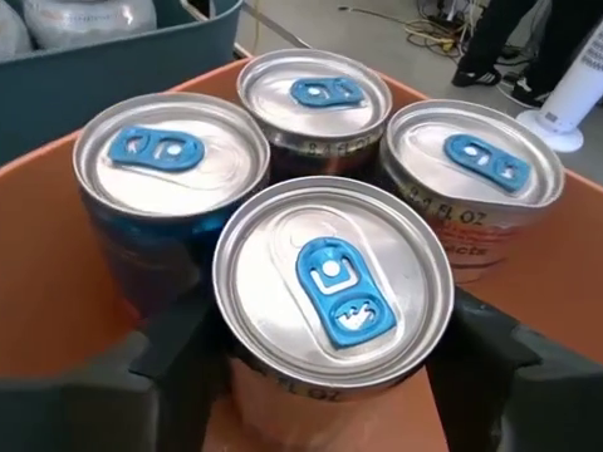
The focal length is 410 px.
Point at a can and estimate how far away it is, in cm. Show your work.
Location: (171, 152)
Endpoints: (94, 227), (267, 147)
Size in the image = √((267 − 94)² + (227 − 147)²) = 191 px
Actual size ≈ 4.9 cm
Depth = focal length × actual size / size in the image = 410 × 4.9 / 191 = 10.5 cm
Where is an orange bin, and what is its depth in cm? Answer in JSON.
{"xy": [6, 268], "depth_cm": 12.9}
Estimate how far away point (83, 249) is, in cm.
15.4
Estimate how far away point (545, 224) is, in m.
0.16
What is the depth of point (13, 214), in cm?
12.8
